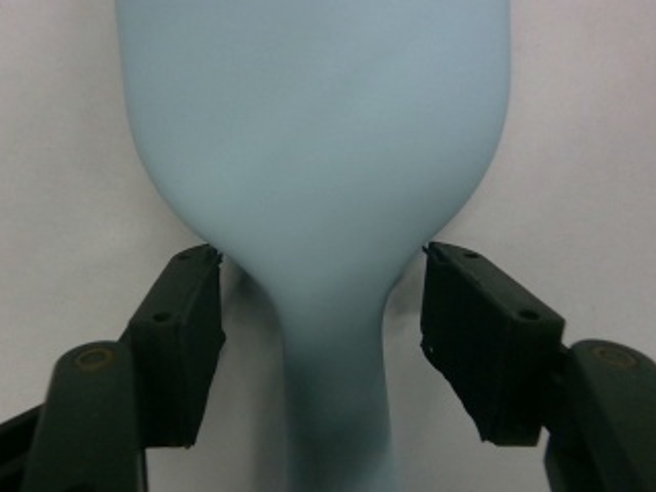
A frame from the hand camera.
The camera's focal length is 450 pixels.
What is the true 3D distance from the spot at pixel column 411, row 378 to the spot at pixel column 279, row 232?
Around 6.1 centimetres

I want to know how far the spot at pixel column 384, row 222 is from the camera.
Around 8.4 centimetres

Work out how far the spot at pixel column 406, row 173 is from the camera's viewpoint.
Around 8.2 centimetres

What depth would a depth sensor at the camera report for the spot at pixel column 411, row 171?
Around 8.2 centimetres

Does the spot at pixel column 507, row 226 lie beyond 30 centimetres of the camera?
No

Distance of the spot at pixel column 523, row 367 from the lens?
Around 7.1 centimetres

